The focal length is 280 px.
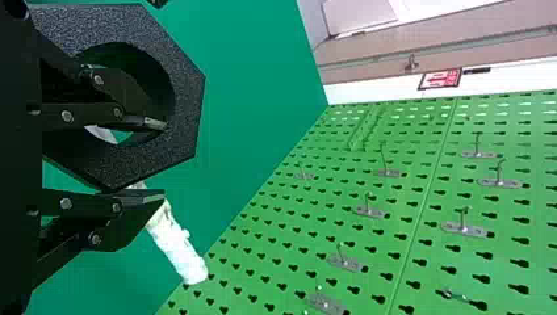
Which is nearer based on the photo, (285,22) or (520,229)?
(520,229)

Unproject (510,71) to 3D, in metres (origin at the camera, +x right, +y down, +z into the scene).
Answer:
(0.963, -0.371, 1.172)

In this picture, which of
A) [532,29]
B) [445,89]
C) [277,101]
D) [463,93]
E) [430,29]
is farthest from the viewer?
[430,29]

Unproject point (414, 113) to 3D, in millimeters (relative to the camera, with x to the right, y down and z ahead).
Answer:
(465, -161, 976)

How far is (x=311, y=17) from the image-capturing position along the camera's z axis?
2.618 m

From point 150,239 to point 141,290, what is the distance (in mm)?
121

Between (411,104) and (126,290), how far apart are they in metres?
1.045

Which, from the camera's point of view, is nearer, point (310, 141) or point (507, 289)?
point (507, 289)

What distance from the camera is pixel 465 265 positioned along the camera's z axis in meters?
0.516

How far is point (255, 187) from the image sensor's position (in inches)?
36.75

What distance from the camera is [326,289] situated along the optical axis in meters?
0.579

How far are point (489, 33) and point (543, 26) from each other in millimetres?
215

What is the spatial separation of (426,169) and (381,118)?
329 mm

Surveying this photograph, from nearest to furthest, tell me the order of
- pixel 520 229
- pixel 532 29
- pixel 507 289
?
pixel 507 289, pixel 520 229, pixel 532 29

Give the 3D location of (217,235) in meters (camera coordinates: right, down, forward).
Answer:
(-0.182, 0.220, 0.826)

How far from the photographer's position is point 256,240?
76.1cm

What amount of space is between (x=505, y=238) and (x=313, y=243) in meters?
0.383

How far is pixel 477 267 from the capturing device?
507mm

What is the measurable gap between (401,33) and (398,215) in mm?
1594

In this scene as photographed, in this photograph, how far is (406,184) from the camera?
727 mm

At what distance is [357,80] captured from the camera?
5.856ft

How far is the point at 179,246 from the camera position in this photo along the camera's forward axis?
0.390m

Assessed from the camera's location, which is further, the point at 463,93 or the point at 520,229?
the point at 463,93
